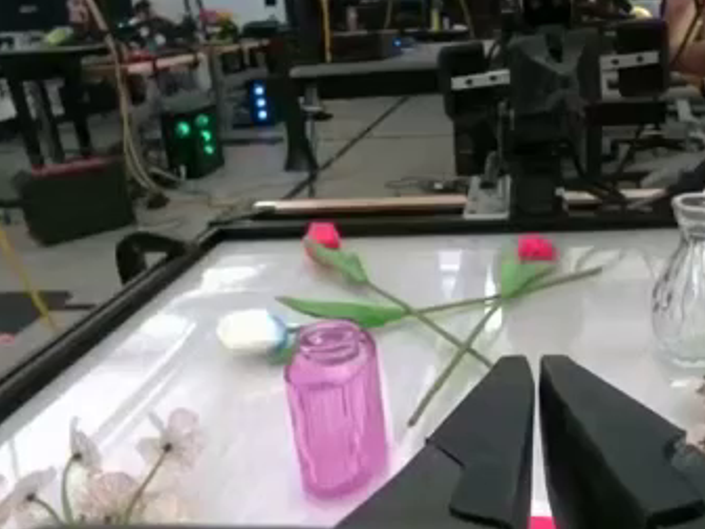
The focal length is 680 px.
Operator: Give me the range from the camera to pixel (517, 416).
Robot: 7.8 centimetres.
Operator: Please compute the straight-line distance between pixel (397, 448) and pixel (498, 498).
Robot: 35.2 centimetres.
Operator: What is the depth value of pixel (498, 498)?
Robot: 6.1 centimetres.
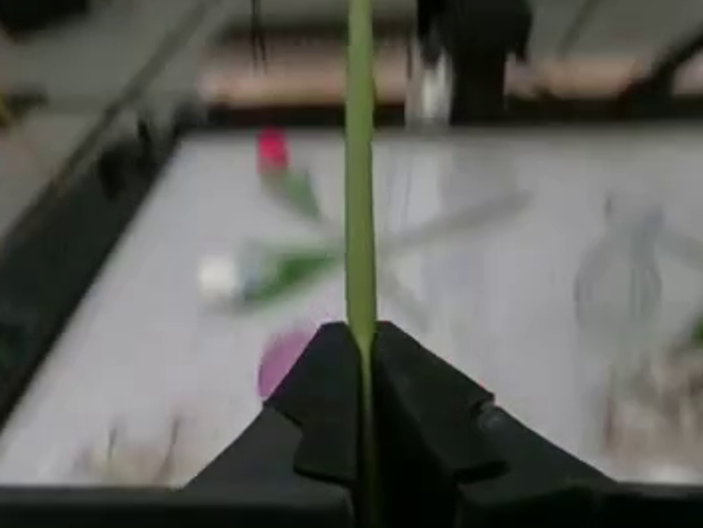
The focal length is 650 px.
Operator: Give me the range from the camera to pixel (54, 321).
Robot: 55.3 centimetres.
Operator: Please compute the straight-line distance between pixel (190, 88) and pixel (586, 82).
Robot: 254.7 centimetres.
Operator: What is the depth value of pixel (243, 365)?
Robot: 52.1 centimetres.
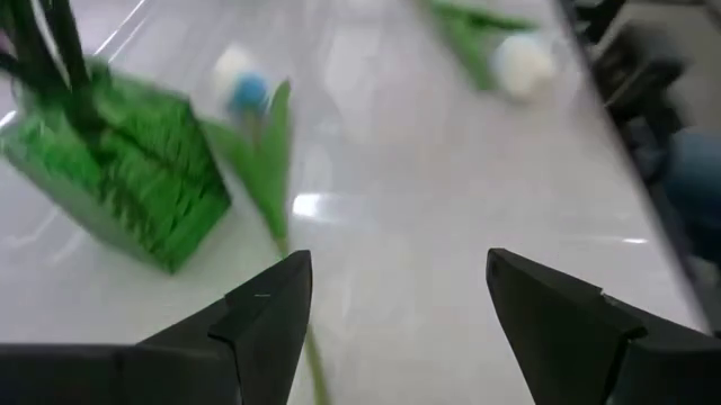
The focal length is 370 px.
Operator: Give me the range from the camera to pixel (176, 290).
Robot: 17.6 centimetres.
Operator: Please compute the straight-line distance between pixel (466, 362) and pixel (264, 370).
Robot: 12.2 centimetres.
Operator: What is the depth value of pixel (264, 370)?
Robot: 7.2 centimetres.
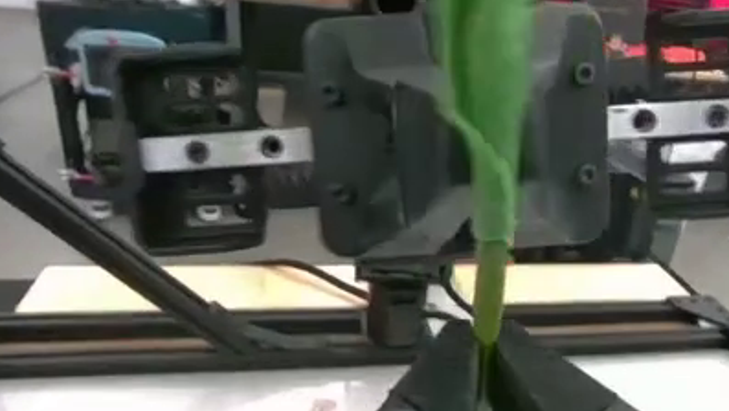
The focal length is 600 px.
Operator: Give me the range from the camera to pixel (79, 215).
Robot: 46.3 centimetres.
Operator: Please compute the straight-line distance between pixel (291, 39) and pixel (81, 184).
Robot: 105.6 centimetres.
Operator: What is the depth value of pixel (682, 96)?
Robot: 15.8 centimetres.
